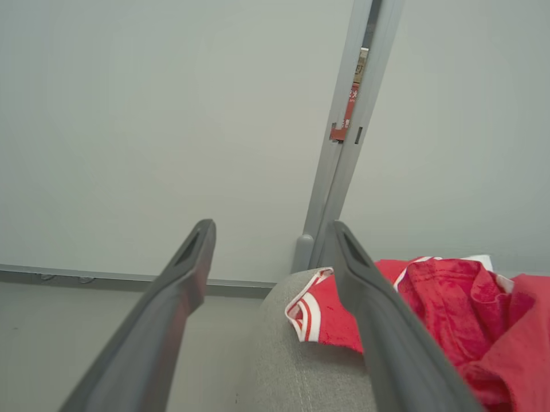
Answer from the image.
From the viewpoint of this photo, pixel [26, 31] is 18.4 in away.
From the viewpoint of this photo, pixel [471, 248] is 29.3 in away.
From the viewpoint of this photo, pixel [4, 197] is 23.2 in away.
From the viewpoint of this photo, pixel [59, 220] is 24.5 in away.
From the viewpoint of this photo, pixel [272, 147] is 23.5 in away.
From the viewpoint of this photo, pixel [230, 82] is 21.2 in away.
